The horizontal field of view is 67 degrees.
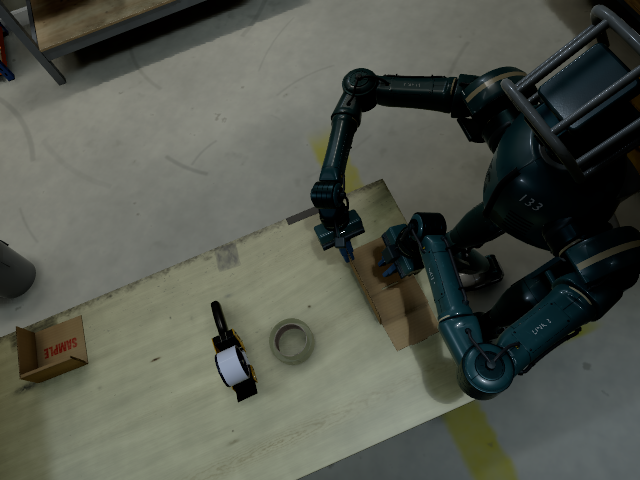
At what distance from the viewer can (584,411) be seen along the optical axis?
1.743 m

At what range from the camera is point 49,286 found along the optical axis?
2.235 meters

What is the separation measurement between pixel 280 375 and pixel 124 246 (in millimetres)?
1407

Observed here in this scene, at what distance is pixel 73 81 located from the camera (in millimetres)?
2782

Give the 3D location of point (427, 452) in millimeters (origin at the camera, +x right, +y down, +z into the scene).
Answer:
(391, 773, 1750)

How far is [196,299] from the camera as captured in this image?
1290mm

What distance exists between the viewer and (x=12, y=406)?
122.9cm

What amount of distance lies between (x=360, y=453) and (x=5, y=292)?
169.7cm

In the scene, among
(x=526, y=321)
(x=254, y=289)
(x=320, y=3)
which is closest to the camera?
(x=526, y=321)

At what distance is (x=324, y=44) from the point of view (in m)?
2.659

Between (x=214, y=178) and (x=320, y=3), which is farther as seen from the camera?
(x=320, y=3)

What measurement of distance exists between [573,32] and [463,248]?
1.655 m

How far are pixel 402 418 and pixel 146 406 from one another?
2.045 feet

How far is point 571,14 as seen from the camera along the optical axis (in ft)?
8.298

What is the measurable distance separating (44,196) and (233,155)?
0.995m

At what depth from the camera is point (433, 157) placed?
2269 mm

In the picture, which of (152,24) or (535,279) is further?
(152,24)

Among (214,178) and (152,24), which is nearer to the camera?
(214,178)

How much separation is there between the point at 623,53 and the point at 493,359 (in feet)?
7.506

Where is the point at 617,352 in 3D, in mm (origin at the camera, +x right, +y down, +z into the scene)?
(1121, 424, 1812)

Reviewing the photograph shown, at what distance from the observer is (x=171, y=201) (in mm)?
2349

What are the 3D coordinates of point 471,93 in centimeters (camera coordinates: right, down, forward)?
(33.1, -32.0, 105.1)

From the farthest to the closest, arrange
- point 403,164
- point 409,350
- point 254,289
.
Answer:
point 403,164 > point 254,289 > point 409,350
